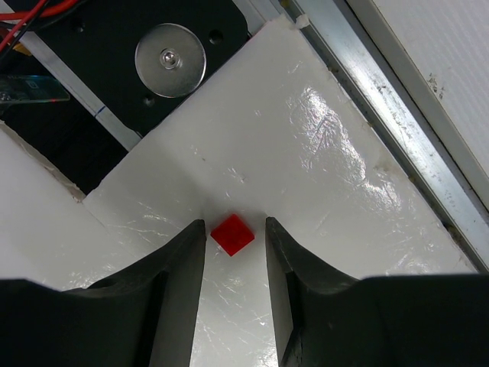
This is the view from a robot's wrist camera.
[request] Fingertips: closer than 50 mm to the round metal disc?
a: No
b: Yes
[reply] a: No
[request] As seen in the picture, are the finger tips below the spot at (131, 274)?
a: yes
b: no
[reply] b: no
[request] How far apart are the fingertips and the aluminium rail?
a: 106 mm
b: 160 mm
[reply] a: 106 mm
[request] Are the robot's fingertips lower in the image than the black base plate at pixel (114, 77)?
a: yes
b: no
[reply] a: yes
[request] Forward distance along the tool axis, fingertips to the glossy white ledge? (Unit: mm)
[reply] 19 mm
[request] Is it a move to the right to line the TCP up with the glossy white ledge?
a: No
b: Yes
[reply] b: Yes
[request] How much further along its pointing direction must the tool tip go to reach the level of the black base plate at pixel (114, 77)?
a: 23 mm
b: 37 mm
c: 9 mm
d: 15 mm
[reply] b: 37 mm
